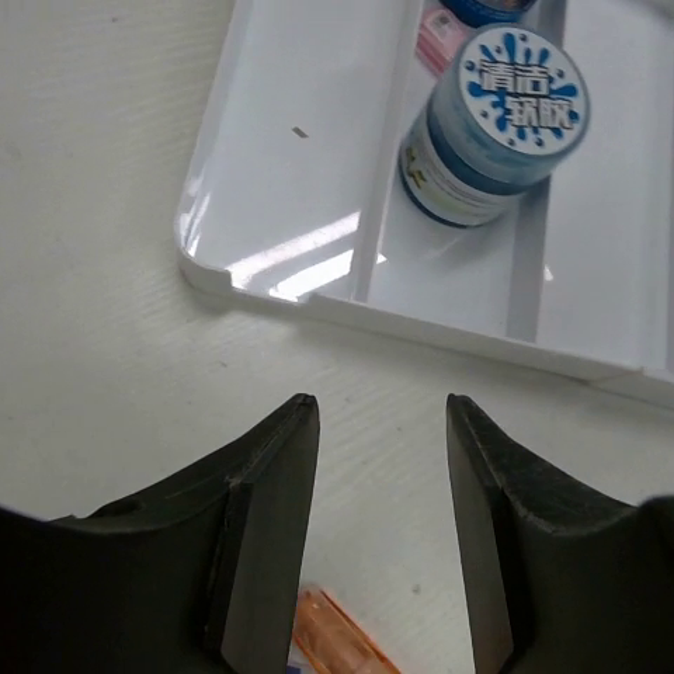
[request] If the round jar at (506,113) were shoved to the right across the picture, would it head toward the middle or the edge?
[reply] the edge
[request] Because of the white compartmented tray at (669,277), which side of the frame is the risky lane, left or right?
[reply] right
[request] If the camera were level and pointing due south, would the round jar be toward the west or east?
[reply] west
